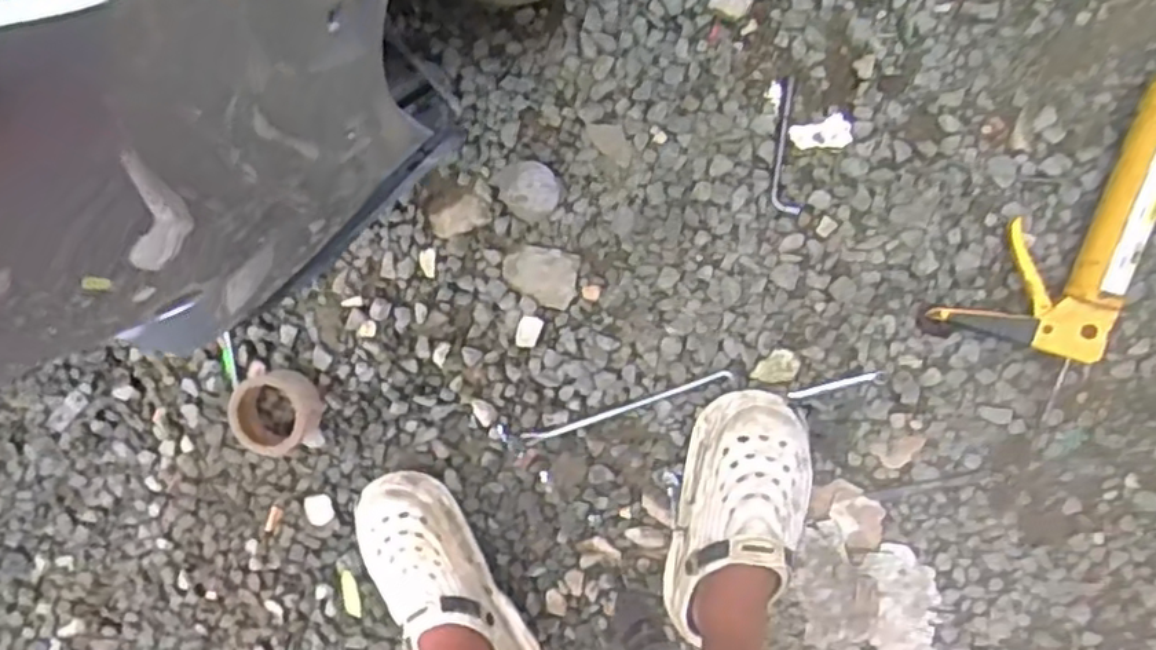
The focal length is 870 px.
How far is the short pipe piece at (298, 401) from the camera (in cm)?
101.3
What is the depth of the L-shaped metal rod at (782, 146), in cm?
91.6
